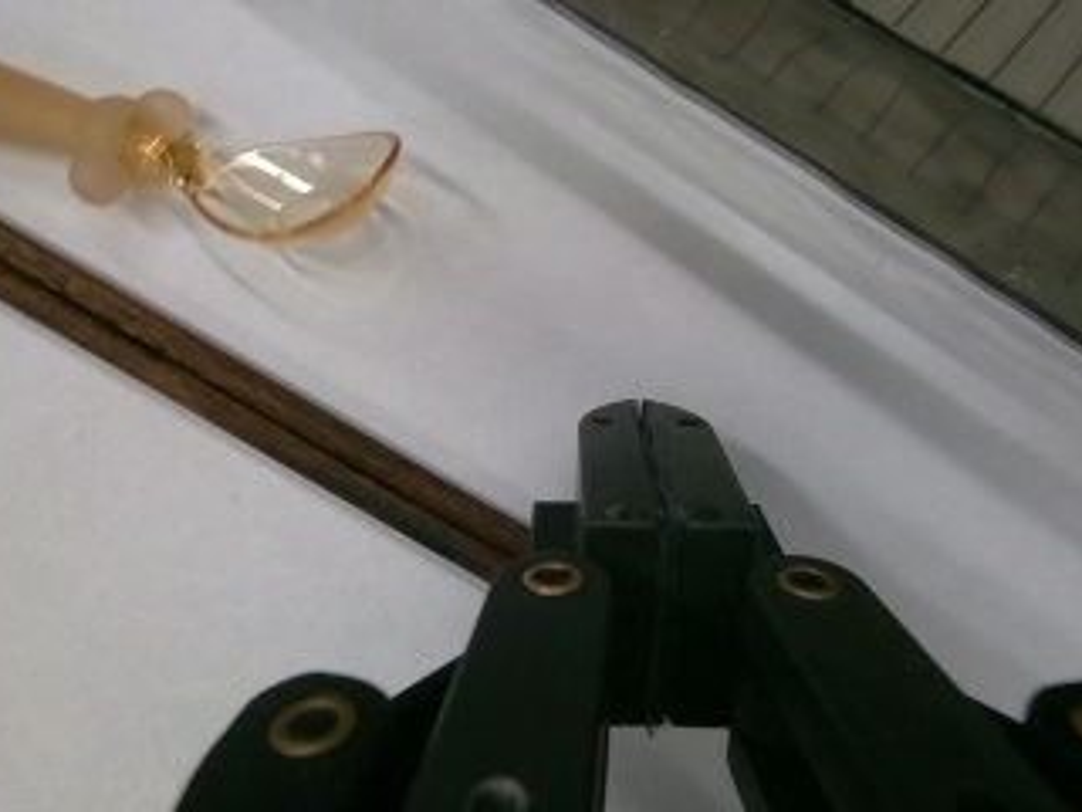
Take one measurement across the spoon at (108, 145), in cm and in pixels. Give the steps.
Physical span ≈ 1.9 cm
Edges: (96, 200), (120, 94)
Span in the image = √((120 - 96)² + (200 - 94)²) = 109 px
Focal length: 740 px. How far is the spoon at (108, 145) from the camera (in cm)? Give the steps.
Distance from the camera = focal length · physical span / span in the image = 740 · 1.9 / 109 = 12.9 cm
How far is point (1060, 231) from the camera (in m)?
0.106
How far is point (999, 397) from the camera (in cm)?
11.7
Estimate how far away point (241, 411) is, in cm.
11.9
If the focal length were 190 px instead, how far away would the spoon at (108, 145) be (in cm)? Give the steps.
Distance from the camera = focal length · physical span / span in the image = 190 · 1.9 / 109 = 3.3 cm
